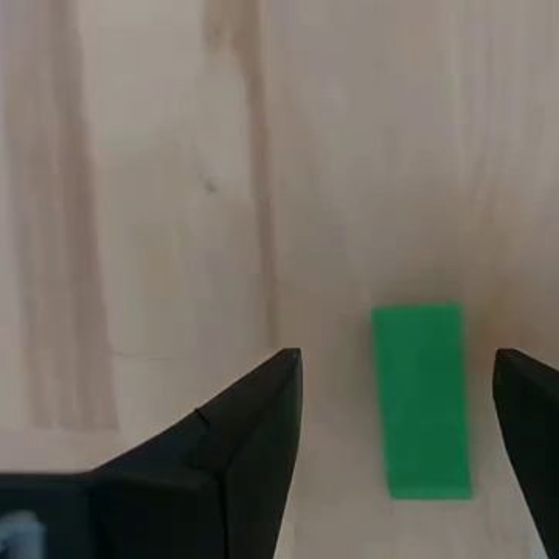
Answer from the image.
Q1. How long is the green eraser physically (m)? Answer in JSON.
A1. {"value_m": 0.05}

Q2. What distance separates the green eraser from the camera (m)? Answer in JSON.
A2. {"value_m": 0.12}

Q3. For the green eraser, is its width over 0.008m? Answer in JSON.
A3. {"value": true}

